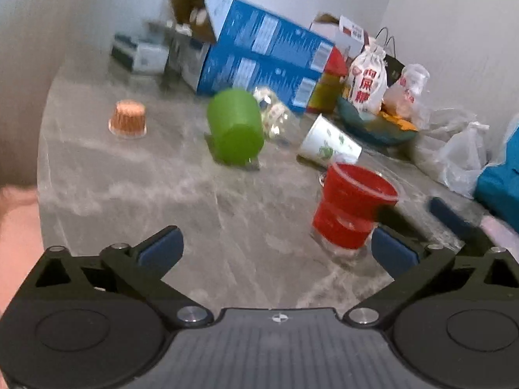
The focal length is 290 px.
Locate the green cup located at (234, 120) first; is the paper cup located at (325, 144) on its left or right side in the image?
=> right
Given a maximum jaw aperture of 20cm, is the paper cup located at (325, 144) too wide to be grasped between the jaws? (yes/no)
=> no
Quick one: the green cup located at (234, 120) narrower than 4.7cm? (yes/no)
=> no
